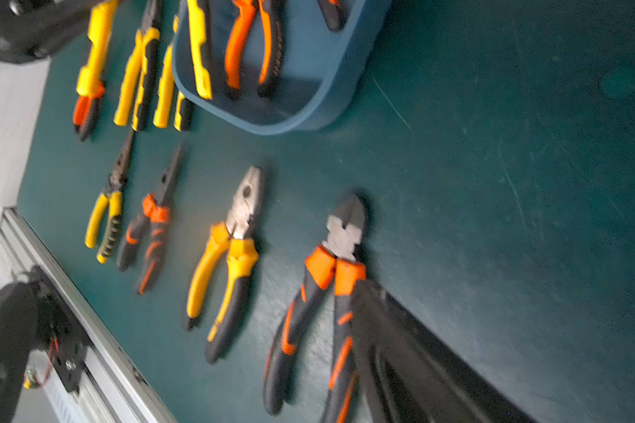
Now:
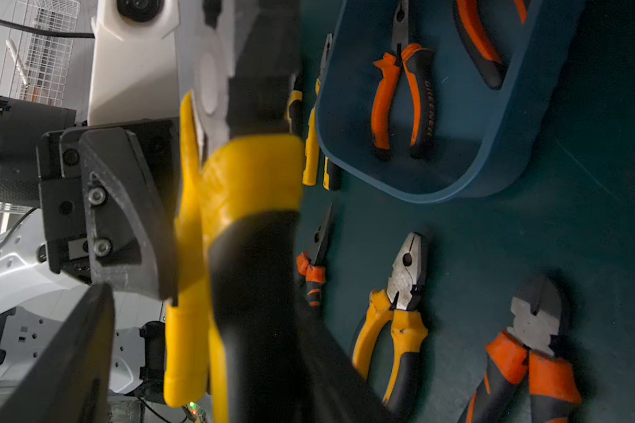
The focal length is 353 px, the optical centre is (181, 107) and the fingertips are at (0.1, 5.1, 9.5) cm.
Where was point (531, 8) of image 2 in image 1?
out of view
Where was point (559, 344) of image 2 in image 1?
[359, 250]
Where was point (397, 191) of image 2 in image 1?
[245, 123]
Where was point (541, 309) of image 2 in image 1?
[349, 223]
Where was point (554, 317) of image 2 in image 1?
[358, 228]
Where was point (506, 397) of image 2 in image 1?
[316, 300]
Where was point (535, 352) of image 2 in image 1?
[342, 259]
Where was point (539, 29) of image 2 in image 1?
out of view
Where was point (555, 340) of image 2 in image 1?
[357, 247]
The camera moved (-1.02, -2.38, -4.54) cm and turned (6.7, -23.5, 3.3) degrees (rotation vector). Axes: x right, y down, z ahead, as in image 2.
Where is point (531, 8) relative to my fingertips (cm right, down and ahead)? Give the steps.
In image 1: out of view, so can't triangulate
Depth by eye ≈ 20.3 cm
Right of the camera ≈ 20.1 cm
Down from the camera ≈ -5.3 cm
From the fingertips = (right, down, depth) - fingertips = (20.1, -5.3, 20.3) - (0.1, 5.1, 9.5) = (20.0, -10.4, 10.8) cm
Between the fingers? no
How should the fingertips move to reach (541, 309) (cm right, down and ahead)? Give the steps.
In image 1: (349, 223)
Lens distortion: small
With the camera's turn undone = (349, 223) rotated by (-6.7, 23.5, -3.3) degrees = (620, 309)
Disparity in x = 620 - 541 = 79 px
Pixels from centre = 620 - 181 = 439 px
Depth = (focal length * move right - pixels from centre * move ahead) / disparity = (353 * (-1.02) - 439 * (-4.54)) / 79 = (-360.06 - (-1993.06)) / 79 = 1633 / 79 = 20.7 cm
Right of the camera ≈ 21.1 cm
Down from the camera ≈ 11.2 cm
From the fingertips = (right, down, depth) - fingertips = (21.1, 11.2, 20.7) - (0.1, 5.1, 9.5) = (21.0, 6.1, 11.2) cm
Between the fingers? no
